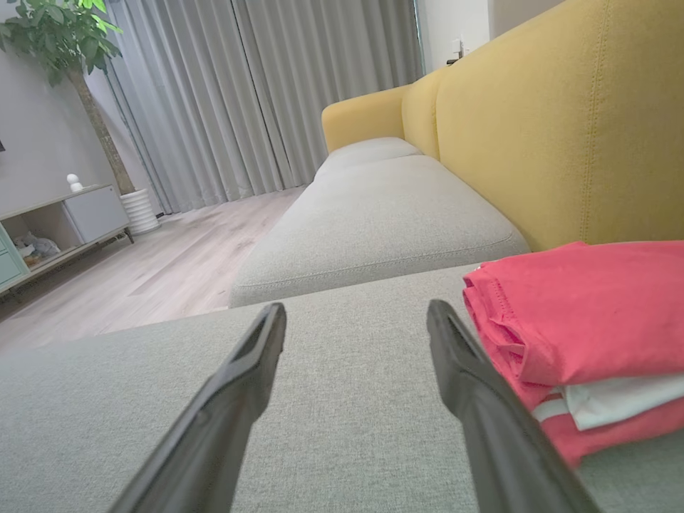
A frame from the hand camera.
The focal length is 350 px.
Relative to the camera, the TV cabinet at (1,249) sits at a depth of 1.88 metres.
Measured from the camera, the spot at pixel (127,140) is 3.62 metres away.
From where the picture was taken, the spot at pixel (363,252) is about 0.61 metres away.
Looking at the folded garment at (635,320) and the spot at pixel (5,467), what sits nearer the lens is the folded garment at (635,320).
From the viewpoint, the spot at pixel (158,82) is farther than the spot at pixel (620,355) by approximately 3.30 metres.
